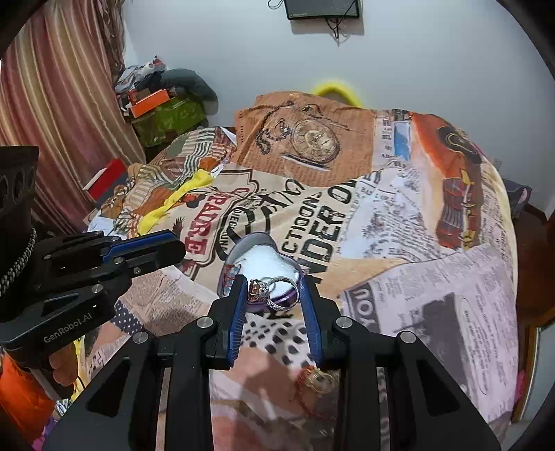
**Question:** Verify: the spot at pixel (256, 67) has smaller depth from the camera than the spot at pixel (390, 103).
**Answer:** no

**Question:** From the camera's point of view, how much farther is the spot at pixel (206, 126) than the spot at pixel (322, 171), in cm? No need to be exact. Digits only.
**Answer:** 115

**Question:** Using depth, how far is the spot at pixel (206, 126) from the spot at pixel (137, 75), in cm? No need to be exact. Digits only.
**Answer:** 78

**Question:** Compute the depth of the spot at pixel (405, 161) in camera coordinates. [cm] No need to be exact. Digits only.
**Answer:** 42

